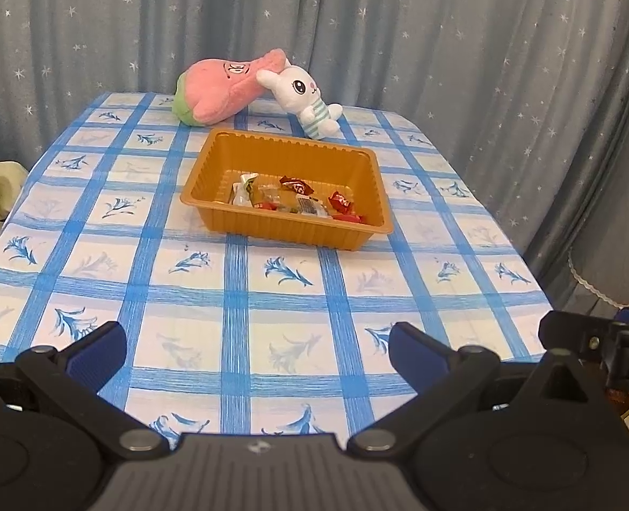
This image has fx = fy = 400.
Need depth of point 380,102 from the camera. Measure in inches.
approximately 42.3 in

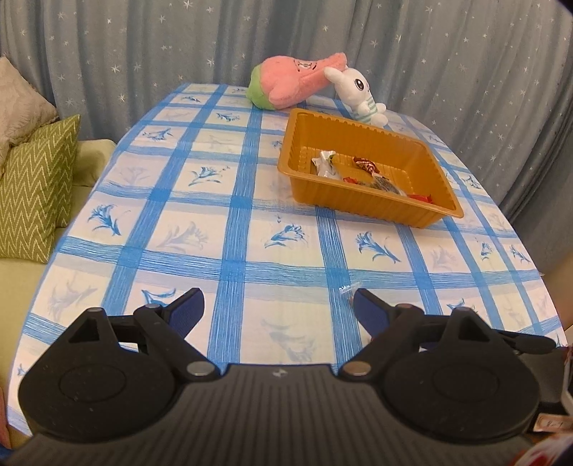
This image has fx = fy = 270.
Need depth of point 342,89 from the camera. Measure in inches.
approximately 21.1 in

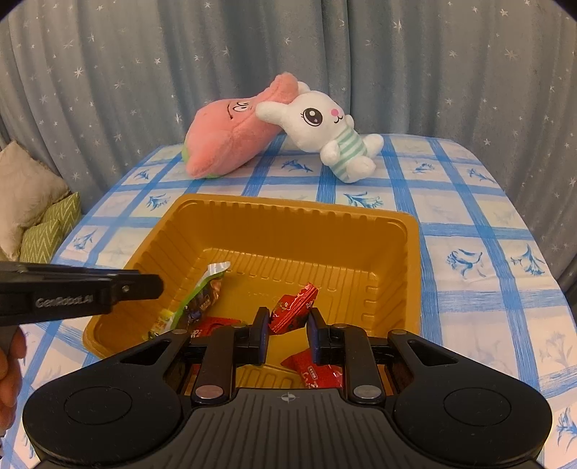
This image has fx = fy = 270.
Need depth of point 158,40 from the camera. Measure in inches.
approximately 18.3 in

